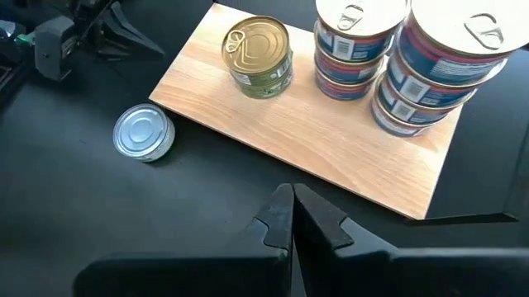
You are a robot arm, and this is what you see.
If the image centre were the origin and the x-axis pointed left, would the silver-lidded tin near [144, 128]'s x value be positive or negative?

positive

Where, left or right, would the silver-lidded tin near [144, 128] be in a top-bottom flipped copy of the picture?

left

